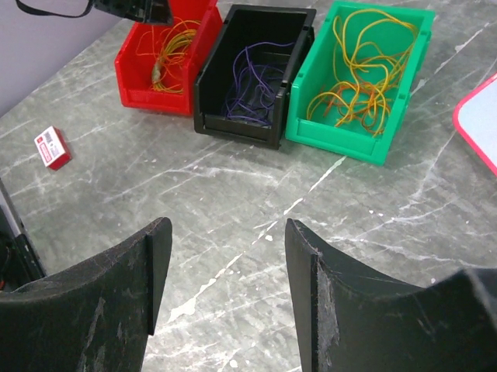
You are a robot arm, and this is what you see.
Q1. Pushing the small red box located at [51, 147] from its right side in the image, would it travel toward the middle or the edge of the photo?
A1. The edge

Q2. If the image centre were the origin and the x-axis pointed left, would the green bin located at [340, 143]'s x value be negative or positive?
A2. Negative

